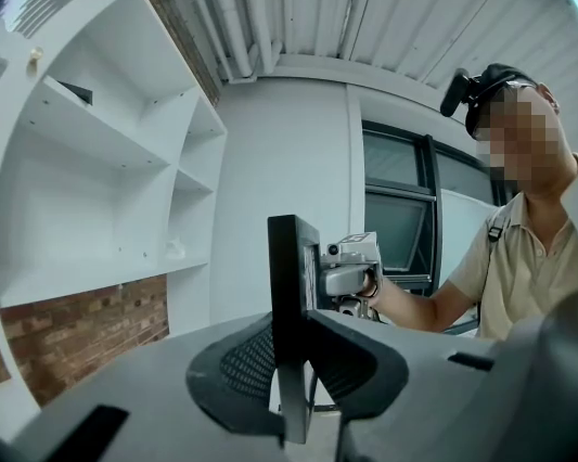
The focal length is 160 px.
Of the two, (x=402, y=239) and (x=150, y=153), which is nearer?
(x=150, y=153)

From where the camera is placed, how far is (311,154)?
109.2cm

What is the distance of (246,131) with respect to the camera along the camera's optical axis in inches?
43.34

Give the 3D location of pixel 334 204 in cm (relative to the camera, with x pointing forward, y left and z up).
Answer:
(107.0, -30.6, 18.0)

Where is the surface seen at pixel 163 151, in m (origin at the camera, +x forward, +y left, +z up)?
(0.428, 0.410, 0.261)

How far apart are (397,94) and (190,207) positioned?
6.158 feet

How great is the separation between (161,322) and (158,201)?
0.799m

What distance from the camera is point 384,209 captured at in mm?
1463

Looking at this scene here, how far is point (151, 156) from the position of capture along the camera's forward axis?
35.7cm

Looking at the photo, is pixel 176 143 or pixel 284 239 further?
pixel 176 143

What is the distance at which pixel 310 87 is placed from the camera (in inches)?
44.56

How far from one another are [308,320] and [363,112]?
1838 millimetres

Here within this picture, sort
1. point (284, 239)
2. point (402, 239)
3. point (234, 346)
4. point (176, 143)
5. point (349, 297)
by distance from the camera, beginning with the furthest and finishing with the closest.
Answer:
point (402, 239) > point (176, 143) > point (349, 297) > point (284, 239) > point (234, 346)

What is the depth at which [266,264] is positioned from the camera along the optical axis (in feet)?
3.408

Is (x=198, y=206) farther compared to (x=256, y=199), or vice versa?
(x=256, y=199)

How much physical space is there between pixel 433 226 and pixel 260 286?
1.717 meters

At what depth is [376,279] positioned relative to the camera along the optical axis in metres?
0.250

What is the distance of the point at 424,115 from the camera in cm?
110.8

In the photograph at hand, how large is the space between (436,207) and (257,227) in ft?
5.628

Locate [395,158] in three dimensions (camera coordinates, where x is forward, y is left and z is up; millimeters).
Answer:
(1486, -1131, 775)

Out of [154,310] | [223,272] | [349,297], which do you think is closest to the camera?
[349,297]

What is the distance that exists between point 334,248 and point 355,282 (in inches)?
3.73

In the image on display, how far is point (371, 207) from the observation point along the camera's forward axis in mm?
1459
